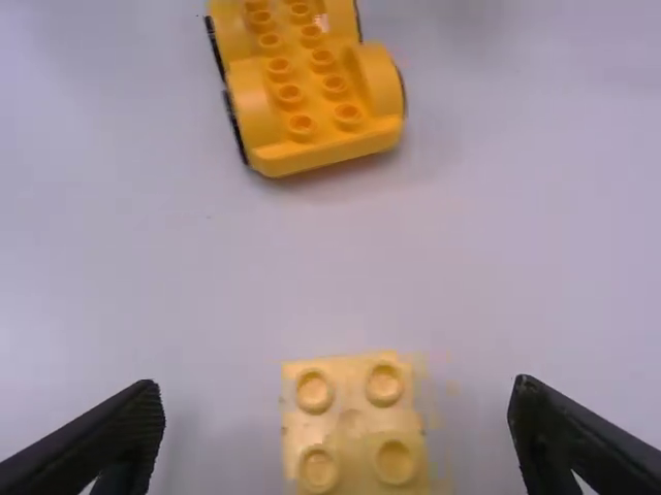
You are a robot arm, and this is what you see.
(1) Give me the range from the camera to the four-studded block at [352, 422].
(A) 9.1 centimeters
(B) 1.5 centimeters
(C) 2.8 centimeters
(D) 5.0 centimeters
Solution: (A) 9.1 centimeters
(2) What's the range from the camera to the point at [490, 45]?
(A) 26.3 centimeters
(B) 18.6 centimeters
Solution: (B) 18.6 centimeters
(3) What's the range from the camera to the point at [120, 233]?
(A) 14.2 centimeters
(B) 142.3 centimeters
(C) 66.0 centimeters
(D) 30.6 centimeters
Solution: (A) 14.2 centimeters
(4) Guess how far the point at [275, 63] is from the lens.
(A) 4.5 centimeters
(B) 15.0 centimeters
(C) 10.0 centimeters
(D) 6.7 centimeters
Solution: (B) 15.0 centimeters
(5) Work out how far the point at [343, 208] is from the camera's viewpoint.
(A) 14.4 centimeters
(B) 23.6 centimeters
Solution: (A) 14.4 centimeters
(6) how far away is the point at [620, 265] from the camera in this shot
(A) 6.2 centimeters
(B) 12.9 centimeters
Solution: (B) 12.9 centimeters
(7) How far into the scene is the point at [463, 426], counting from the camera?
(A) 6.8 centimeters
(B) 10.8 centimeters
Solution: (B) 10.8 centimeters
